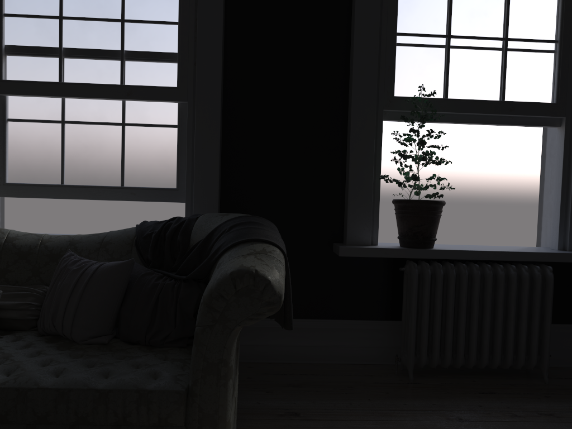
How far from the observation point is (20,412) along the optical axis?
203 cm

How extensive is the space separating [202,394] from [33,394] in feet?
2.28

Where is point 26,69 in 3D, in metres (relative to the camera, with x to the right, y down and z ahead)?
(-1.83, -1.09, 3.48)

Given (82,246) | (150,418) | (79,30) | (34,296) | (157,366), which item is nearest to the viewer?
(150,418)

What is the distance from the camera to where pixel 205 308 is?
2063 mm

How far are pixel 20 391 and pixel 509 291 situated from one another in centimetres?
301

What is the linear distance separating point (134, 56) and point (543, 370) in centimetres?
364

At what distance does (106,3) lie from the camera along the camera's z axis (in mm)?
3488

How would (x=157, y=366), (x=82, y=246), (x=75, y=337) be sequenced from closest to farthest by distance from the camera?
(x=157, y=366) < (x=75, y=337) < (x=82, y=246)

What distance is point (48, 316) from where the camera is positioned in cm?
264

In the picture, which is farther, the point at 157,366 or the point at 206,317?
the point at 157,366

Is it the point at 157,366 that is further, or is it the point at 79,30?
the point at 79,30

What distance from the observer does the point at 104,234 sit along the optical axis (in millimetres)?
3108

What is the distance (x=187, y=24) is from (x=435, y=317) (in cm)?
269

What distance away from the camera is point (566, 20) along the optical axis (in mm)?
3625

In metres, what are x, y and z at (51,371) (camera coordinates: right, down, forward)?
(-1.03, 0.65, 2.17)

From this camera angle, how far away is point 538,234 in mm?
4133

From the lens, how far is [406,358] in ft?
11.4

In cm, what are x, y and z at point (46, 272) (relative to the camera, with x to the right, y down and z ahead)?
(-143, 29, 295)

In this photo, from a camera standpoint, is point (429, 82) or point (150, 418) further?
point (429, 82)

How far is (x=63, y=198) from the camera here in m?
3.57

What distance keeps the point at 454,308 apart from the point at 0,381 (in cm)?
286

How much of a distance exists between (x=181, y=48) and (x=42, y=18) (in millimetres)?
989
